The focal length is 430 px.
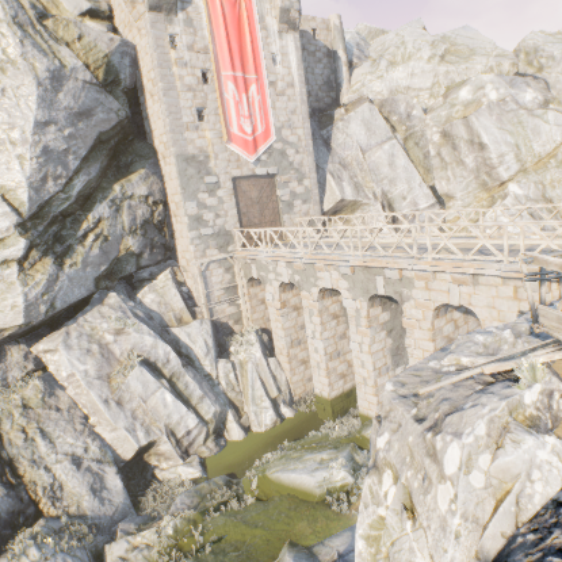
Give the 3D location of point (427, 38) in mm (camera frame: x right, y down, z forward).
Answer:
(11259, -18524, 32447)

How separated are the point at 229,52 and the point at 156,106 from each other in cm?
479

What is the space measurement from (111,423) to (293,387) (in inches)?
349

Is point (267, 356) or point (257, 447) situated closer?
point (257, 447)

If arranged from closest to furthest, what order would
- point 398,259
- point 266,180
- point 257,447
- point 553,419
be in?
point 553,419, point 398,259, point 257,447, point 266,180

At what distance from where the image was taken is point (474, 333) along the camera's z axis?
6.54 metres

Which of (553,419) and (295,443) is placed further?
(295,443)

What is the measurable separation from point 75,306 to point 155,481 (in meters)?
8.59

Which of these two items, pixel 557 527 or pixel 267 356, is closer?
pixel 557 527

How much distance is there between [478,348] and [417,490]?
9.13 ft

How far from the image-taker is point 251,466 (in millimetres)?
18790

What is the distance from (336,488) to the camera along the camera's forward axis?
568 inches

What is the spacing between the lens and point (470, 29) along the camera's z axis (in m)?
34.6

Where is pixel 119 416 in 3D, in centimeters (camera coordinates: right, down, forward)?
(-663, 564, 1853)

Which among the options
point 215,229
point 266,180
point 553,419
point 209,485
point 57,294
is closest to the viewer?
point 553,419

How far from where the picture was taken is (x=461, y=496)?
11.5ft

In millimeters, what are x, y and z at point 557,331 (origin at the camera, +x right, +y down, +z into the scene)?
(3593, 651, 5381)

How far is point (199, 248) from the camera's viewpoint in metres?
23.0

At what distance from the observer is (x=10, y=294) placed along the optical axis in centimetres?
1773

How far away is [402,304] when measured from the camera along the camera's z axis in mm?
15358

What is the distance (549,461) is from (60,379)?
1915cm

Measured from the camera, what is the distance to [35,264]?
60.4 feet

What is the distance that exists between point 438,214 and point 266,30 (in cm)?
1554
